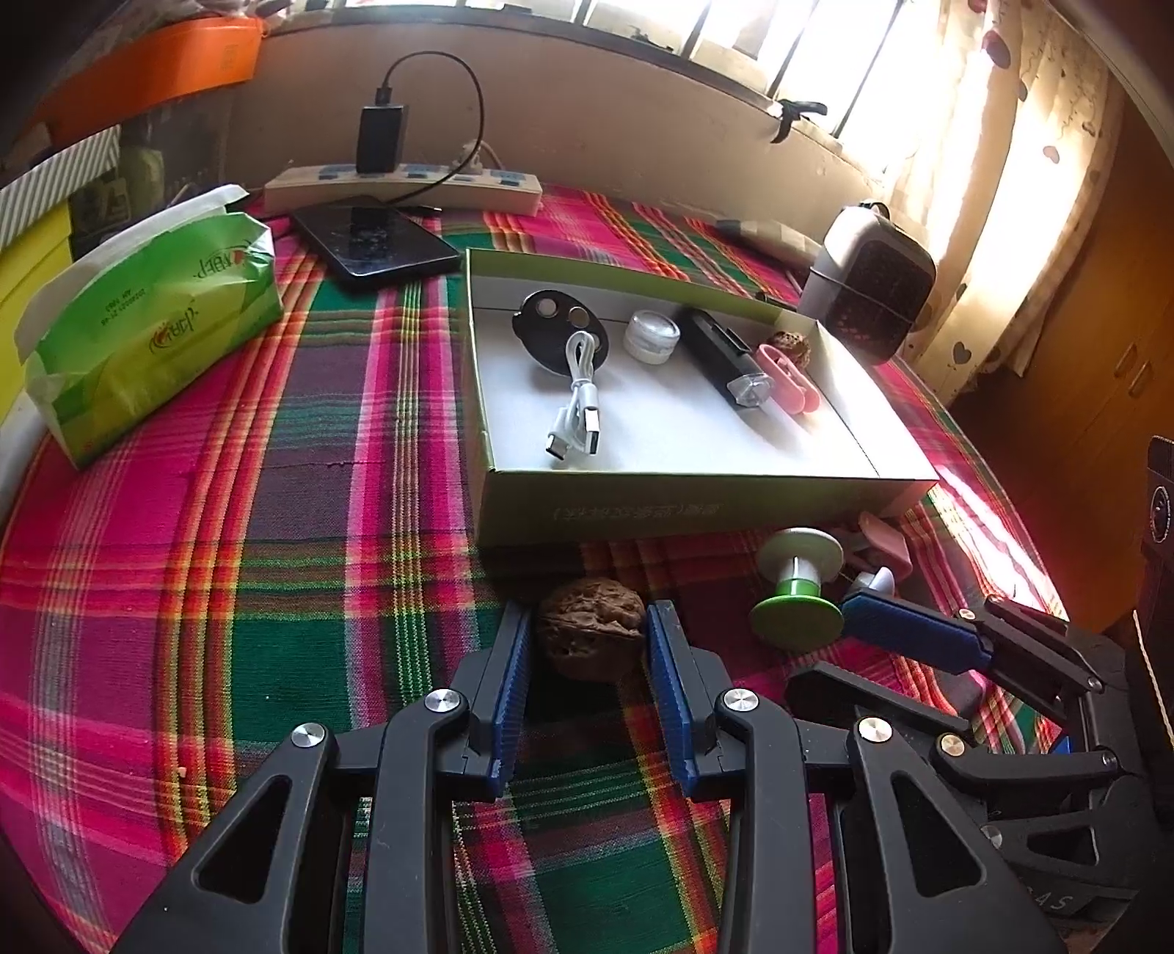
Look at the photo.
Which is the more faraway one, the pink clip seen at 792,392 or the walnut seen at 588,624? Format: JSON
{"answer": "pink clip"}
How wide is the small jar seen at 650,339, so I know how far to open the claw (centimeters)? Format: JSON
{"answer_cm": 2.6}
depth check: the cloth seen at 271,561 vs the box seen at 858,461, which is farther
Format: JSON
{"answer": "box"}
please estimate depth for the small jar seen at 650,339
Give it in centimeters. Format: JSON
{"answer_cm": 21.8}
